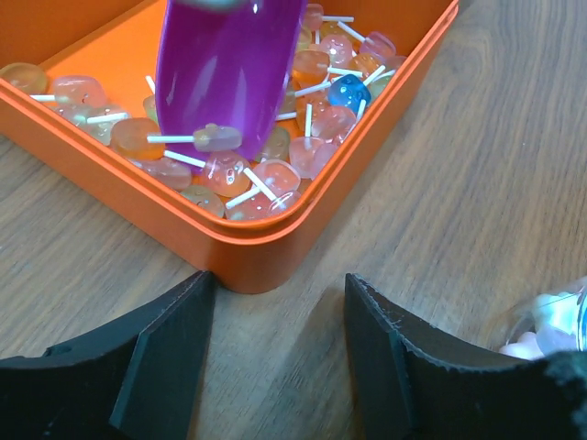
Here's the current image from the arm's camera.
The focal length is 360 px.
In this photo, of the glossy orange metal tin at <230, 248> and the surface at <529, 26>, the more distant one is the surface at <529, 26>.
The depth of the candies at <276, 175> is 6.4 inches.
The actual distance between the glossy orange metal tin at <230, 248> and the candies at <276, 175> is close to 2.5 inches.
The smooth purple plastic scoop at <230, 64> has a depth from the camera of 6.2 inches.
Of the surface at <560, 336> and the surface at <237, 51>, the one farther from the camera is the surface at <237, 51>.
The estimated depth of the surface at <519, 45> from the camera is 10.2 inches.
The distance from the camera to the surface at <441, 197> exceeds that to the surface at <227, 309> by 1.5 inches.
